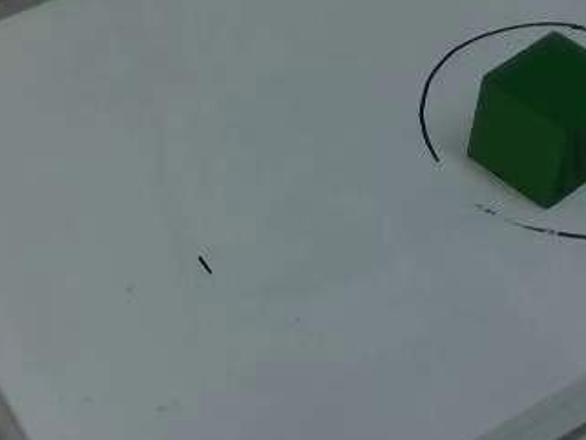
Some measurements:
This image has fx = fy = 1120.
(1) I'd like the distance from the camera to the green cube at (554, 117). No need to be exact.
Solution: 49 centimeters
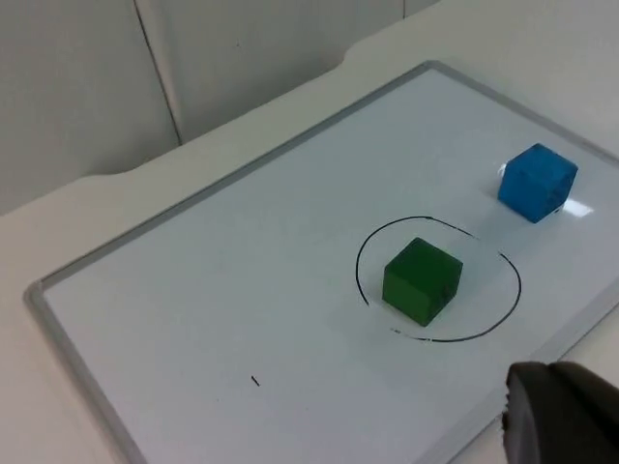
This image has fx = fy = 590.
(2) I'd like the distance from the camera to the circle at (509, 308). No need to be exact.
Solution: 54 centimeters
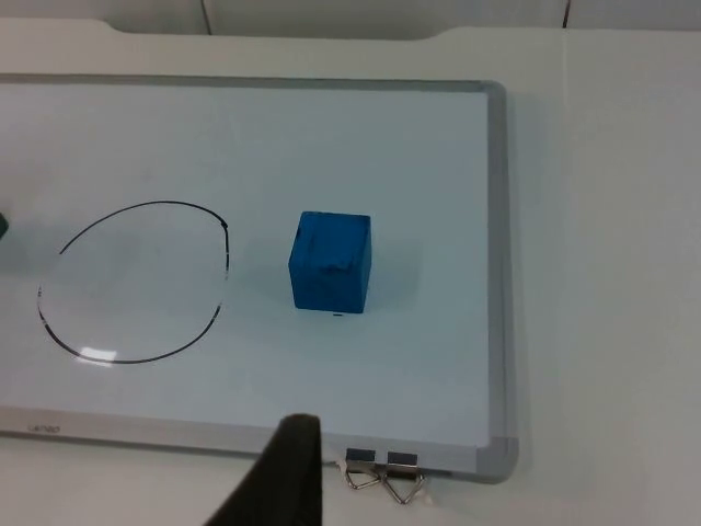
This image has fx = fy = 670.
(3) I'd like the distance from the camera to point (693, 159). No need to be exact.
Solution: 55 centimeters
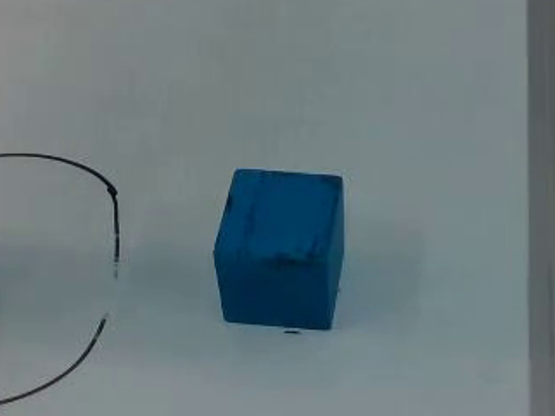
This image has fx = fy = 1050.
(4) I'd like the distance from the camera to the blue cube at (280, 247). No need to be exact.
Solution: 43 centimeters
